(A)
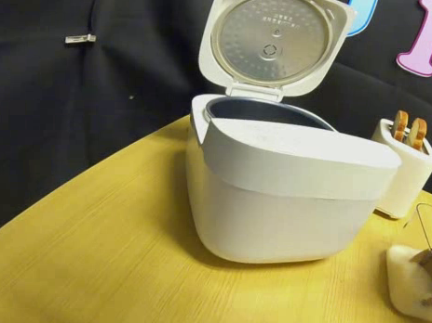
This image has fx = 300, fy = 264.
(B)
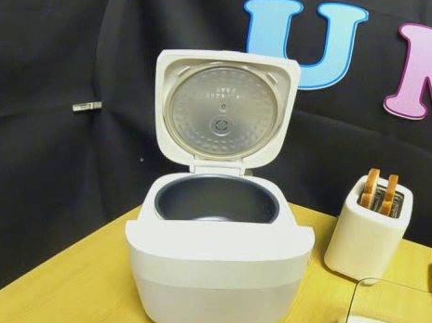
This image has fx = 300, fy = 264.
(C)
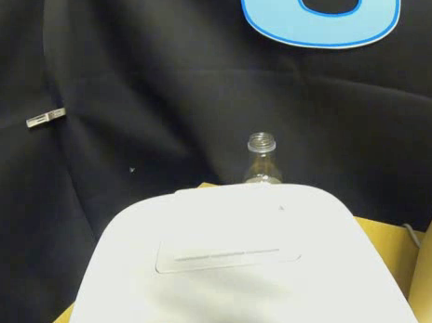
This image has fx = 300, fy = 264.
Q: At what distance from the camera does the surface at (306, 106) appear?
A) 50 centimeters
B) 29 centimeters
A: A
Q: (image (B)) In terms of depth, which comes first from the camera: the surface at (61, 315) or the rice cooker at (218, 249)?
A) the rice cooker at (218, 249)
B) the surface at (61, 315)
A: A
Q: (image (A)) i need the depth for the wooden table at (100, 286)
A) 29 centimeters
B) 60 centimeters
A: A
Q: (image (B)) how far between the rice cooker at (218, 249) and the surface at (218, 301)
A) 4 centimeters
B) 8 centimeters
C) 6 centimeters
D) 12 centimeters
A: B
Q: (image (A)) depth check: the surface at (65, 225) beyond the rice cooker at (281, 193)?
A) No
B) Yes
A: B
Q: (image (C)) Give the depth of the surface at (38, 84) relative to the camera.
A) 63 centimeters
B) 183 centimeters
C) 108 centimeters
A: A
